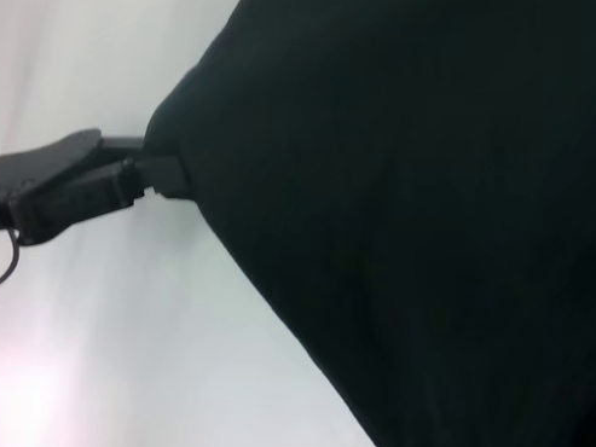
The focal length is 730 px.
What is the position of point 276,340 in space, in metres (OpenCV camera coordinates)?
(-0.009, 0.048, 0.305)

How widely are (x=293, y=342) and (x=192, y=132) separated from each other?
101mm

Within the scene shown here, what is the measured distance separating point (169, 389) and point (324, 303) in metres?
0.11

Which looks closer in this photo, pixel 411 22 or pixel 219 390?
pixel 411 22

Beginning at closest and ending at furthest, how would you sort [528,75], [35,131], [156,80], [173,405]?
[528,75], [173,405], [156,80], [35,131]

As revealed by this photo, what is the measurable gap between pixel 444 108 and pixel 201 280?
0.15 meters

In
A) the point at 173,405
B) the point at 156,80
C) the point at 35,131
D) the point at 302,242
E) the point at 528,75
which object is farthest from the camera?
the point at 35,131

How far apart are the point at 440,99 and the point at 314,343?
0.336ft

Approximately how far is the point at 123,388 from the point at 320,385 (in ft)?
0.46

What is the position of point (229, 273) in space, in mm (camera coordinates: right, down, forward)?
(-32, 23, 336)

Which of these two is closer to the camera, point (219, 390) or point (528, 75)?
point (528, 75)

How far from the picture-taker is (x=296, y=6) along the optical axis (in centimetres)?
32.6

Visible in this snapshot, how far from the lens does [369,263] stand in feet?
0.88

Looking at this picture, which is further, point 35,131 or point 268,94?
point 35,131

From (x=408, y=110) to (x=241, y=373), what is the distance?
0.438ft

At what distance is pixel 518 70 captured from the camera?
0.25m

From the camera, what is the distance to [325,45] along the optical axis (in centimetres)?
29.9

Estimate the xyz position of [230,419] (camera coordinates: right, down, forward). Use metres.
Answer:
(-0.029, 0.084, 0.317)

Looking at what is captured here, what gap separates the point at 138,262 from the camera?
1.293 feet

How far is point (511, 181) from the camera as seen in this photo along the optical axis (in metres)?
0.24

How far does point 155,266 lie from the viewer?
1.252ft

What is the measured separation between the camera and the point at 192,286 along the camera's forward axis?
0.35 metres

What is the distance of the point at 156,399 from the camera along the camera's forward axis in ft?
1.18
